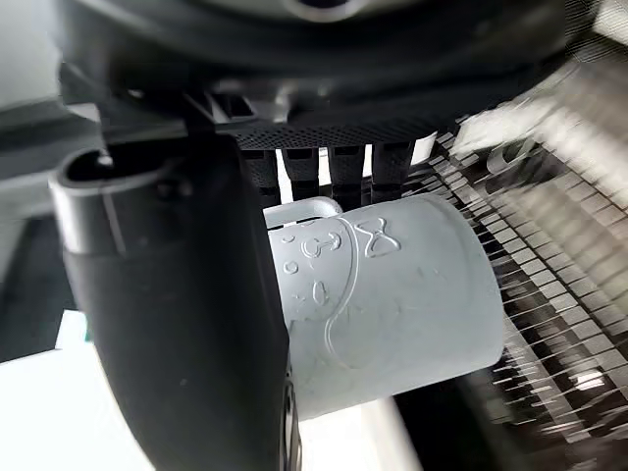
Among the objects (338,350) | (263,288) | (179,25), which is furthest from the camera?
(338,350)

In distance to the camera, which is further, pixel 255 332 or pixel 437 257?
pixel 437 257

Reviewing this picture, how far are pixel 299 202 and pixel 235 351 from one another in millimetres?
91

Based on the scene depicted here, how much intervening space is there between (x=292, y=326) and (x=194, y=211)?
0.054m

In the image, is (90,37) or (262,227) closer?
(90,37)

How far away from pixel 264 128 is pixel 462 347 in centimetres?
8.8

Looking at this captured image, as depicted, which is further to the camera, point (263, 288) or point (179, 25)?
point (263, 288)

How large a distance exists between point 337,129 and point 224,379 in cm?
6.3

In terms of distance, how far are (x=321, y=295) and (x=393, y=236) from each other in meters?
0.032

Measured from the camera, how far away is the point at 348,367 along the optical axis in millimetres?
89

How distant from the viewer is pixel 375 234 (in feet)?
0.333

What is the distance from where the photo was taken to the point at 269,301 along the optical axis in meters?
0.066

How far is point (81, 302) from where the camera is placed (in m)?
0.047

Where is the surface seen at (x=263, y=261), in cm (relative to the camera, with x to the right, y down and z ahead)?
(-1.2, 0.5, 6.3)

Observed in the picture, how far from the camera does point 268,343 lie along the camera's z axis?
0.213ft

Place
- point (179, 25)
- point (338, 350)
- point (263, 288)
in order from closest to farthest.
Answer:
point (179, 25)
point (263, 288)
point (338, 350)

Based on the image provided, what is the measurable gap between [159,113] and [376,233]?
0.236 ft

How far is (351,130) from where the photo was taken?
7.7cm

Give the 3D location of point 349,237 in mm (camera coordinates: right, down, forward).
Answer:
(10, 0, 101)

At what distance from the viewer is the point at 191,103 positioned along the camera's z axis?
5.3 centimetres

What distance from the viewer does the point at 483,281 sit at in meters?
0.096

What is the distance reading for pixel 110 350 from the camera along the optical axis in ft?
0.160

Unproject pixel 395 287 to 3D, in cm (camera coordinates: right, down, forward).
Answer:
(2.4, 1.6, 9.4)
